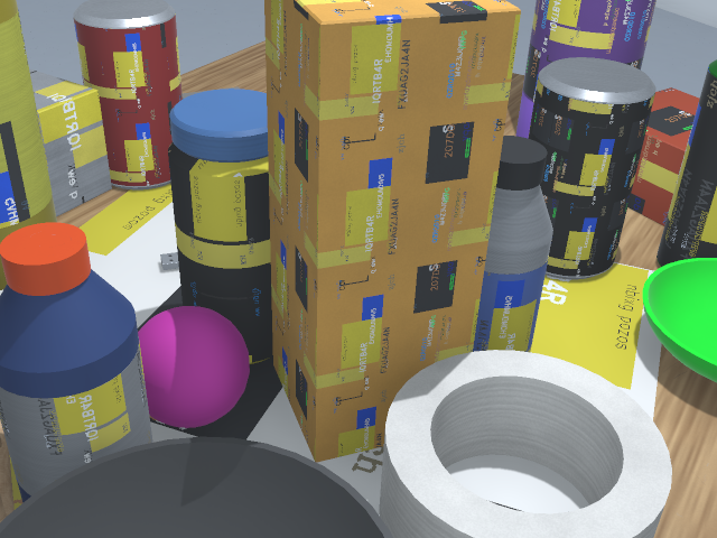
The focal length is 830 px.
Estimate depth: the box near column 379, row 196. Answer in a sentence.

The box near column 379, row 196 has a depth from the camera of 31.3 cm.

How far away does the ball near column 192, row 365 sit from the point where this was shot? Answer in a sentence.

Measured from the camera, the ball near column 192, row 365 is 36.2 cm away.

Give me the range from the camera to the bottle near column 65, row 359. Answer in a sentence.

Along the camera's viewing axis, the bottle near column 65, row 359 is 29.9 cm out.

Which of the spot at column 346, row 518 and the can near column 588, row 156 is at the greater distance from the camera? Answer in a sentence.

Between the spot at column 346, row 518 and the can near column 588, row 156, the one lying at greater depth is the can near column 588, row 156.

Which lies at the greater depth: the spot at column 510, row 327 or the spot at column 588, row 250? Answer in a sentence.

Between the spot at column 510, row 327 and the spot at column 588, row 250, the greater distance from the camera belongs to the spot at column 588, row 250.

i need the depth for the spot at column 644, row 31
Answer in a sentence.

The depth at the spot at column 644, row 31 is 61.7 cm.

